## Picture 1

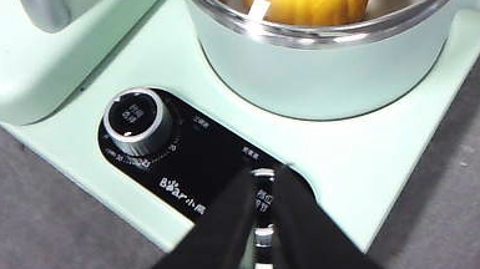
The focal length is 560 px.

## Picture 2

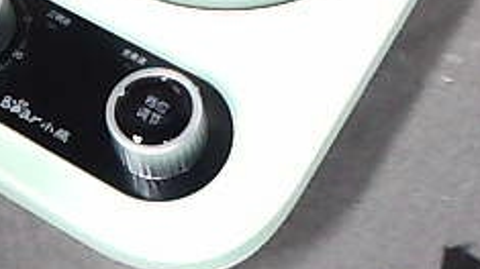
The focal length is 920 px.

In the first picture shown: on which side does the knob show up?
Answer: left
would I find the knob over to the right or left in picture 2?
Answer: left
